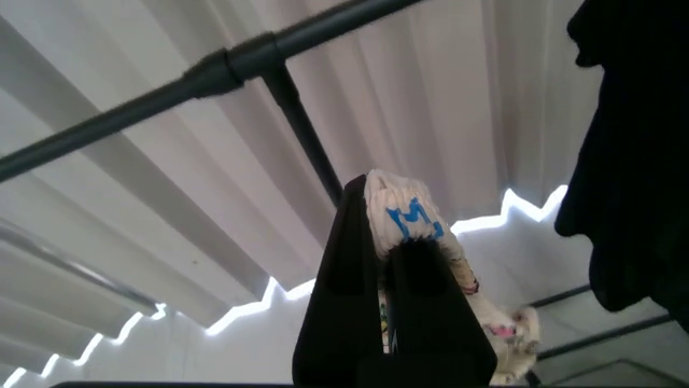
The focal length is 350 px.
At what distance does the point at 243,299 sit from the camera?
4.623 ft

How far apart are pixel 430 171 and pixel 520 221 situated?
44.6 centimetres

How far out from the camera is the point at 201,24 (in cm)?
72.8

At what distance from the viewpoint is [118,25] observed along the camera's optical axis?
69.6 cm

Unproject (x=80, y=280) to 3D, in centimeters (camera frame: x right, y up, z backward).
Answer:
(-99.6, -33.5, -133.6)

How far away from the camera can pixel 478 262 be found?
1253 millimetres

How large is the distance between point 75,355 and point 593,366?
1.961 m

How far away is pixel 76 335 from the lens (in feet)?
5.028

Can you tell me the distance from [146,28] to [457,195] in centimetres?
100.7

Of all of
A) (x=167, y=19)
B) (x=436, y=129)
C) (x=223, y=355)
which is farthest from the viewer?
(x=223, y=355)

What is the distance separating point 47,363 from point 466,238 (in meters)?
1.867

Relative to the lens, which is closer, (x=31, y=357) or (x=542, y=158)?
(x=542, y=158)

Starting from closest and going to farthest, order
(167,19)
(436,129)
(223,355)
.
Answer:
(167,19) < (436,129) < (223,355)

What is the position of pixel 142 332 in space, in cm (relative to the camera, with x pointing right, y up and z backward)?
(-84.2, -59.6, -148.9)

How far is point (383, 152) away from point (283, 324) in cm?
77.3

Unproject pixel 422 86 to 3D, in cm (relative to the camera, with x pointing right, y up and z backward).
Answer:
(21.5, 27.5, -89.7)

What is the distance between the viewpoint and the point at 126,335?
1501 millimetres

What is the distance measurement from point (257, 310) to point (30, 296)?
850mm

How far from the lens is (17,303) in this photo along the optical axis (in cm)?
131.6

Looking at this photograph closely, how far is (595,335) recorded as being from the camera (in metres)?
1.021

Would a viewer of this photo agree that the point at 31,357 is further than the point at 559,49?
Yes

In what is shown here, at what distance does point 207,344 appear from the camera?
4.531 feet
